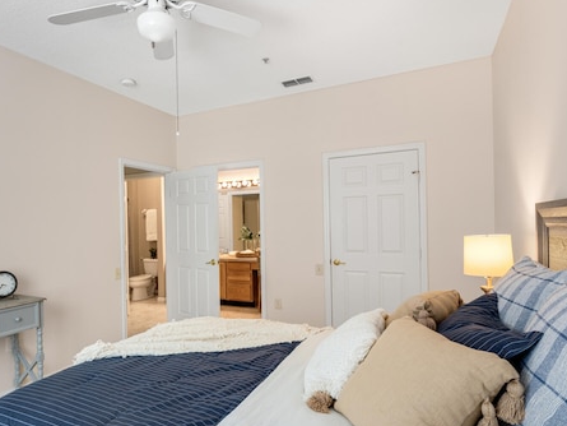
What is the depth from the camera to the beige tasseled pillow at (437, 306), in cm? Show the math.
Edge pixels: (389, 314), (457, 309)
Real size parallel to the image plane ≈ 30.1 cm
Size in pixels = sqrt((457 - 389)^2 + (314 - 309)^2) = 68 px
Focal length ≈ 370 px
Distance = focal length * real size / size in pixels = 370 * 30.1 / 68 = 163.8 cm
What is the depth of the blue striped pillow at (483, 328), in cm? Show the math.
Edge pixels: (459, 306), (521, 360)
Real size parallel to the image plane ≈ 25.7 cm
Size in pixels = sqrt((521 - 459)^2 + (360 - 306)^2) = 82 px
Distance = focal length * real size / size in pixels = 370 * 25.7 / 82 = 116.0 cm
